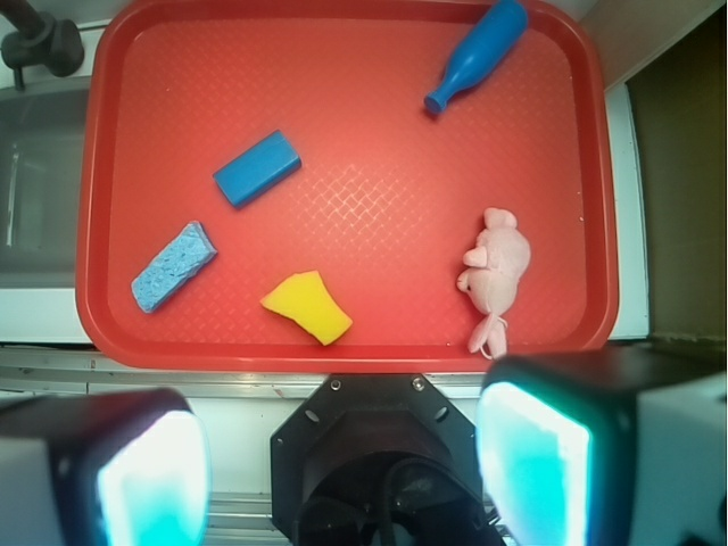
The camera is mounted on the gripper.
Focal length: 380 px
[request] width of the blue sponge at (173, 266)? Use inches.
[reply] about 1.1 in
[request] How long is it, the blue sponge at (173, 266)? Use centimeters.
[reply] about 7.1 cm
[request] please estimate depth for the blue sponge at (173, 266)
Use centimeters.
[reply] about 26.9 cm
